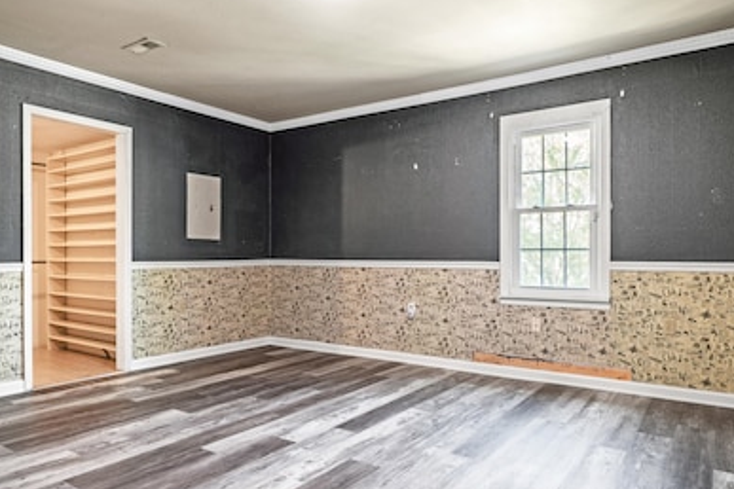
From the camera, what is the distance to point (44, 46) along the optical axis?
4203 mm

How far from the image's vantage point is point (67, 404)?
383cm

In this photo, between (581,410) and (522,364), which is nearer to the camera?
(581,410)

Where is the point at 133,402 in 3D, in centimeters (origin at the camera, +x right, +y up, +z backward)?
(-169, -115, -386)

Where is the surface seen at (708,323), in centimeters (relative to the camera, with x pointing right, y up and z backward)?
(245, -58, -393)

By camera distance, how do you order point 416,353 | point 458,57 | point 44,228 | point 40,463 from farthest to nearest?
point 44,228, point 416,353, point 458,57, point 40,463

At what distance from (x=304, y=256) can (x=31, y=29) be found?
3.33 m

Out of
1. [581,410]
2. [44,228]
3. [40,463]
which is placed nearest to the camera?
[40,463]

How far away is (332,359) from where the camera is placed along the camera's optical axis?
5.59m

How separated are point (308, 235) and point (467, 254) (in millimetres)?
2009

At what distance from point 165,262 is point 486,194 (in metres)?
3.15

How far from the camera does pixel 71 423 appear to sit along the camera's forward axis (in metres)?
3.37

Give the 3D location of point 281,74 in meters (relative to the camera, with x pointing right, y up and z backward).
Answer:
(-0.73, 1.43, -4.89)

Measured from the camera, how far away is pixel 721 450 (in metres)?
2.92

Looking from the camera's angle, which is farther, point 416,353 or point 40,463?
point 416,353

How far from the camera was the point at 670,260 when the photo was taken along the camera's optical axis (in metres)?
4.13

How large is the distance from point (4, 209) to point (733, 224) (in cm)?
535

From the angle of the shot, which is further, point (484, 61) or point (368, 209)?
point (368, 209)

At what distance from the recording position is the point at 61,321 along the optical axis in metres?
6.35

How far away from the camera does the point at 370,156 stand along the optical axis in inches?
232

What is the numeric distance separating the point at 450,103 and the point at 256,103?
1.95m

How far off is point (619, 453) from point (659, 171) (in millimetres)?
2321

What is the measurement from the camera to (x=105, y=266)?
5977 mm
